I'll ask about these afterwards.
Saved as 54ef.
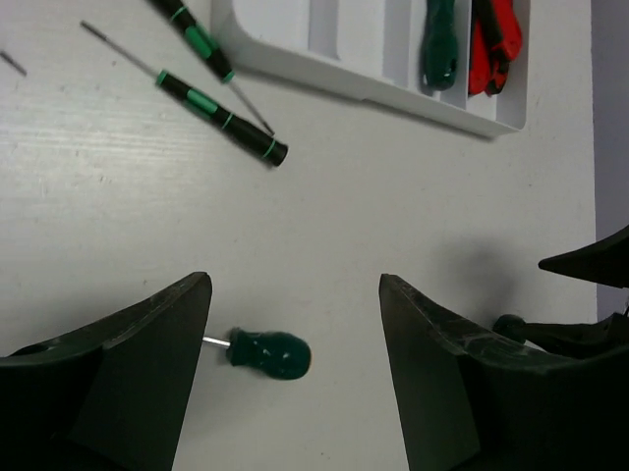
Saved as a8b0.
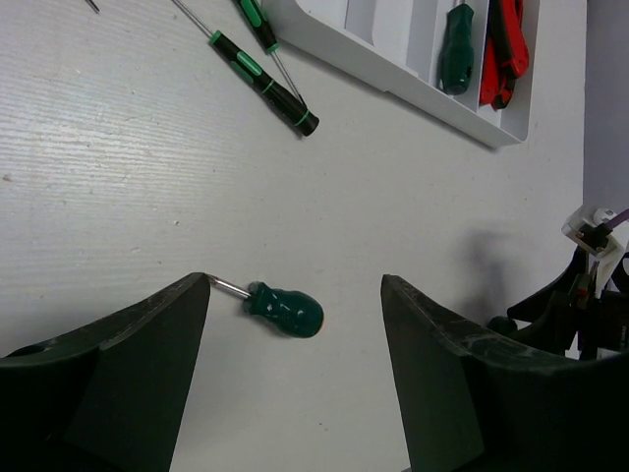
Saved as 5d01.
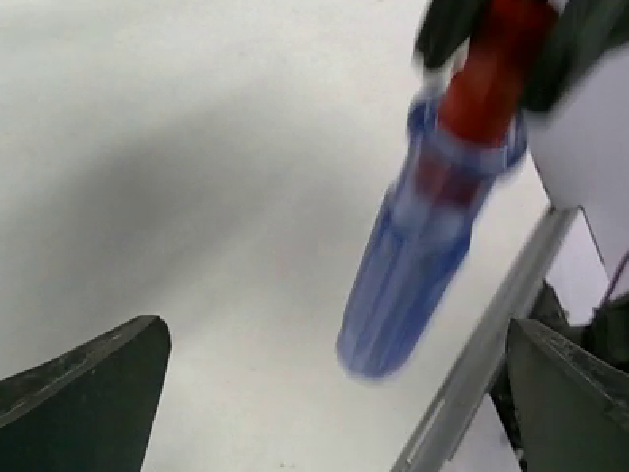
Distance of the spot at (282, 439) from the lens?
approx. 0.370 m
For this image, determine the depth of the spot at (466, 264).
approx. 0.579 m
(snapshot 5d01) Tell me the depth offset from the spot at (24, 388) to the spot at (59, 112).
approx. 0.214 m
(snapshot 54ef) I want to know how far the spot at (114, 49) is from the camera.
approx. 0.235 m
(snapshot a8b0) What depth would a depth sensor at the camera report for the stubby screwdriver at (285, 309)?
approx. 0.278 m
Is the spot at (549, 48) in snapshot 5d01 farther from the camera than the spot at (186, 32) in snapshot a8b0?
no
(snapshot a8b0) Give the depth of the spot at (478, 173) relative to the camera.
approx. 0.459 m
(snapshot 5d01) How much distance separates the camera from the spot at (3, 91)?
approx. 0.297 m
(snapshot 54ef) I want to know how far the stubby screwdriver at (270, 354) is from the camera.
approx. 0.267 m
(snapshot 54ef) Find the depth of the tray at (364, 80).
approx. 0.297 m
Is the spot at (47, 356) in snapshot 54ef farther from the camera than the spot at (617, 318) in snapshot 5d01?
no
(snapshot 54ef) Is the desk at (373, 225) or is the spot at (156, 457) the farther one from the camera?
the desk at (373, 225)
